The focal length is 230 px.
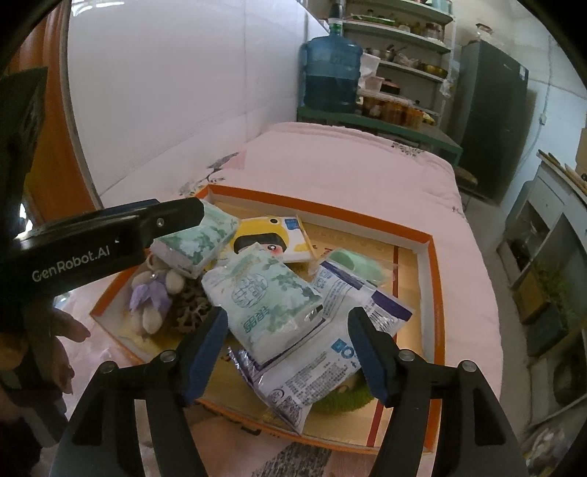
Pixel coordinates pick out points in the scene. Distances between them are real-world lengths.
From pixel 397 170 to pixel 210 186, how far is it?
374mm

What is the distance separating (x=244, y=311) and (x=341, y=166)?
37.3 centimetres

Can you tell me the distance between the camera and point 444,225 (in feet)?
0.998

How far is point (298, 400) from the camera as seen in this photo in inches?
4.32

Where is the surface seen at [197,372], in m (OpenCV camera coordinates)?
(-0.036, 0.047, 0.073)

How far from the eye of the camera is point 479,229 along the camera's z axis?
1214 mm

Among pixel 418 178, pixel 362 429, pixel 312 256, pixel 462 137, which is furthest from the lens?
pixel 462 137

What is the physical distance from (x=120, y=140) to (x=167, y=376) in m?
0.323

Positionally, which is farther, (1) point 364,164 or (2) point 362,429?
(1) point 364,164

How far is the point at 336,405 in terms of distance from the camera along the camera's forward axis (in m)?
0.125

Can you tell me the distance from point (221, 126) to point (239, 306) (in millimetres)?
467

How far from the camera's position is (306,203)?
263mm

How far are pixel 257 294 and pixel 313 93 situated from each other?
110.0cm

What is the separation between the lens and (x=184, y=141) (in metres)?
0.353

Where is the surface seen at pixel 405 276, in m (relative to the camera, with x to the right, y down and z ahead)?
(0.127, 0.028, 0.225)

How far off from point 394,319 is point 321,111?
1043 mm

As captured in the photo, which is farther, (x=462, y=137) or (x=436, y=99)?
(x=436, y=99)

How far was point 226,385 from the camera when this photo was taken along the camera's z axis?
0.485 feet

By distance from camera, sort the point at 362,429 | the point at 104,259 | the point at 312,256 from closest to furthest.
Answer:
the point at 104,259
the point at 362,429
the point at 312,256

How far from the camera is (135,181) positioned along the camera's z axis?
0.276 metres

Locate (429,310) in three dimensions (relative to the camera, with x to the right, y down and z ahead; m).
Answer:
(0.134, 0.058, 0.184)

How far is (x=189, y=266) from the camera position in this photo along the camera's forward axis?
0.167 metres
